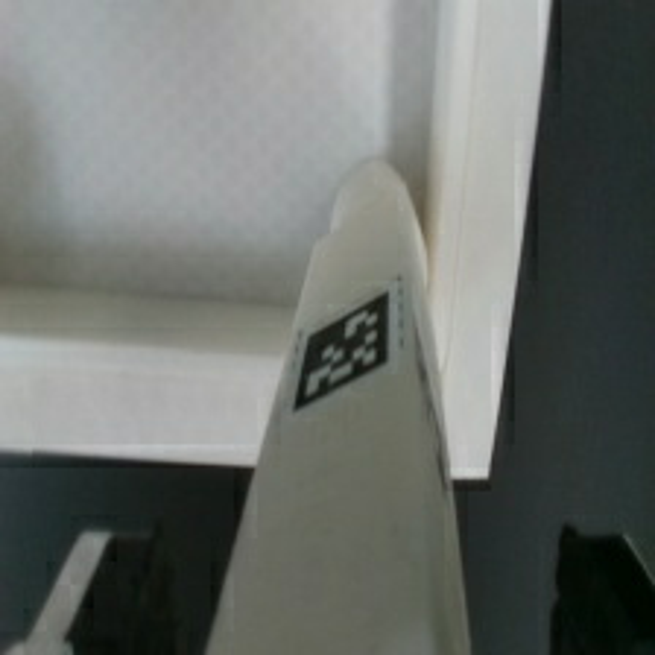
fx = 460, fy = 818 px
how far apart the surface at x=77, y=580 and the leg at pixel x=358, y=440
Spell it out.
forty-seven millimetres

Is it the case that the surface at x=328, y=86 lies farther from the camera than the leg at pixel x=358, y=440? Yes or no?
yes

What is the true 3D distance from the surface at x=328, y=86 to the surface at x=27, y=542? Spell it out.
one hundred eighty-six millimetres

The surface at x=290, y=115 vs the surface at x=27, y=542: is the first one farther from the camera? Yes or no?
no

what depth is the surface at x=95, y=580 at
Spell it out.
seventy-three millimetres

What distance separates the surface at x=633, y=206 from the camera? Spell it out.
one hundred eighty-five millimetres

